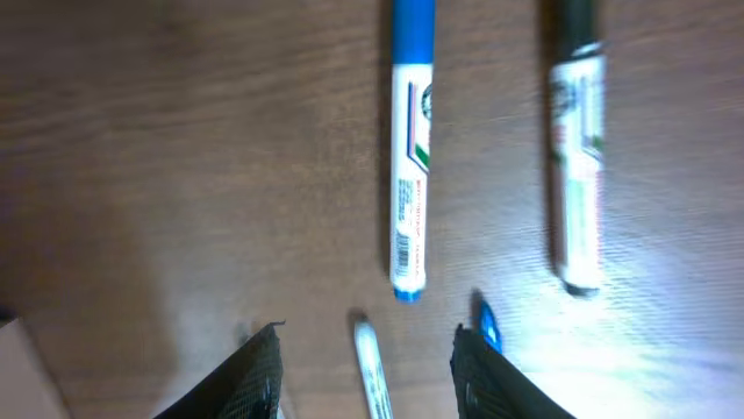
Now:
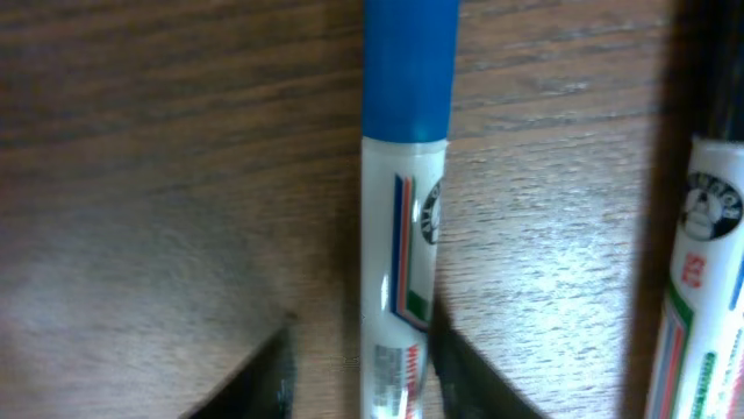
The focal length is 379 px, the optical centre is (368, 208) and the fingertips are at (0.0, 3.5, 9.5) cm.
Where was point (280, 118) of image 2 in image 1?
[350, 62]
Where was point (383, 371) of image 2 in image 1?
[403, 196]
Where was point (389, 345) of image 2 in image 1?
[406, 178]
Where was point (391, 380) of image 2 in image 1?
[407, 201]
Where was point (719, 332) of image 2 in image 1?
[577, 167]
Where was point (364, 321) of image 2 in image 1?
[393, 165]
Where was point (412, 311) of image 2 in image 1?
[418, 156]
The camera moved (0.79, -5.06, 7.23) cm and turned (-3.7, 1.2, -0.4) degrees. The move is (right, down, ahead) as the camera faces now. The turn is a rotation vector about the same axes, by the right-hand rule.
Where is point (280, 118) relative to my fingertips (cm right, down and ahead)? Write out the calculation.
In image 1: (350, 62)
Lens distortion: small
Corrected for the turn = (350, 62) rotated by (3.7, -1.2, 0.4) degrees = (343, 33)
Parallax in y = 33 - 118 = -85 px
Pixels from centre = 33 - 208 = -175 px
Depth = (focal length * move down - pixels from centre * move ahead) / parallax = (379 * (-5.06) - (-175) * 7.23) / (-85) = (-1917.74 - (-1265.25)) / (-85) = -652.49 / (-85) = 7.7 cm
Right of the camera = (x - centre x) * depth / focal length = (280 - 368) * 7.7 / 379 = -1.8 cm
Down from the camera = (y - centre y) * depth / focal length = (118 - 208) * 7.7 / 379 = -1.8 cm
Offset = (right, down, depth) - fingertips = (-1.8, -1.8, 7.7) - (0.0, 3.5, 9.5) = (-1.8, -5.3, -1.8) cm
Is that point where the fingertips would close? no
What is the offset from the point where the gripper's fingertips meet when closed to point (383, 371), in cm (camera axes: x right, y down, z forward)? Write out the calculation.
In image 1: (403, 196)
Lens distortion: small
Corrected for the turn = (403, 196) rotated by (3.7, -1.2, 0.4) degrees = (395, 172)
Parallax in y = 172 - 371 = -199 px
Pixels from centre = 172 - 208 = -36 px
Depth = (focal length * move down - pixels from centre * move ahead) / parallax = (379 * (-5.06) - (-36) * 7.23) / (-199) = (-1917.74 - (-260.28)) / (-199) = -1657.46 / (-199) = 8.3 cm
Right of the camera = (x - centre x) * depth / focal length = (383 - 368) * 8.3 / 379 = 0.3 cm
Down from the camera = (y - centre y) * depth / focal length = (371 - 208) * 8.3 / 379 = 3.6 cm
Offset = (right, down, depth) - fingertips = (0.3, 3.6, 8.3) - (0.0, 3.5, 9.5) = (0.3, 0.1, -1.2) cm
Is that point where the fingertips would close? yes
